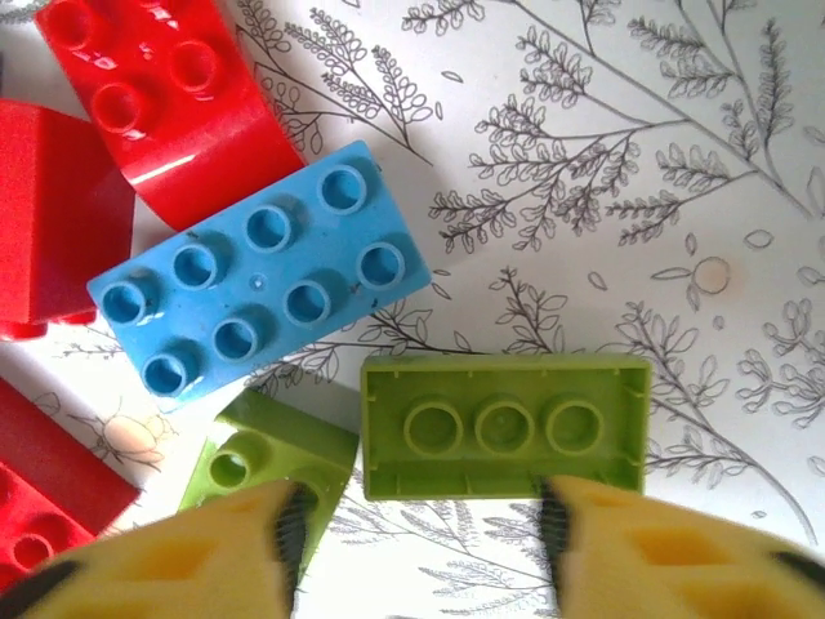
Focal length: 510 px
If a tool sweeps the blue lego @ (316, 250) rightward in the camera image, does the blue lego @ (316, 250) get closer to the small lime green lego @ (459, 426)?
Yes.
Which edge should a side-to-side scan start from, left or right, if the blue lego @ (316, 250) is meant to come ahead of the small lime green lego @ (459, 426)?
Left.
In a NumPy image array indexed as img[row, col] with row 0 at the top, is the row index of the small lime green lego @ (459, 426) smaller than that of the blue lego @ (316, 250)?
No.
